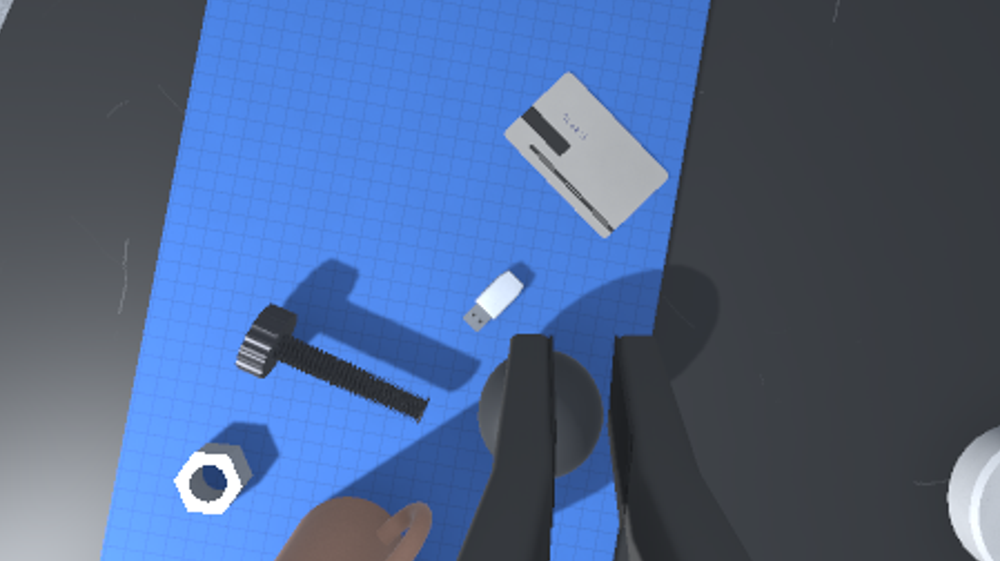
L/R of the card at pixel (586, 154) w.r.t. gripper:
right
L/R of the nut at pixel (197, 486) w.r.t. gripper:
left
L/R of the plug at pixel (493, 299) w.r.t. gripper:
left
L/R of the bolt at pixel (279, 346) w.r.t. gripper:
left
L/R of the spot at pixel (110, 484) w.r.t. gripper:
left
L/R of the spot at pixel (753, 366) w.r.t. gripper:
right
